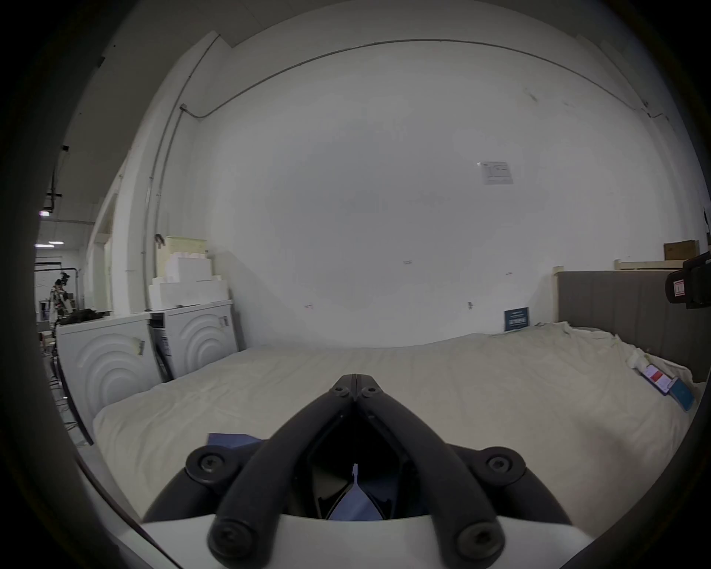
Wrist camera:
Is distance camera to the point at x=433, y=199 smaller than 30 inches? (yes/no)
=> no
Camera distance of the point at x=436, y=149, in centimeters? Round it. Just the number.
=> 107
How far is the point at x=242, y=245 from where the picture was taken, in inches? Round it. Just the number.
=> 56
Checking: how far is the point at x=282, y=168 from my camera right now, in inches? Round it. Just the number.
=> 52
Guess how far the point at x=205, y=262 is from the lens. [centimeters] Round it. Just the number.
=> 119
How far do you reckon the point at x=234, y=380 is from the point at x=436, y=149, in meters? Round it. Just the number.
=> 1.66
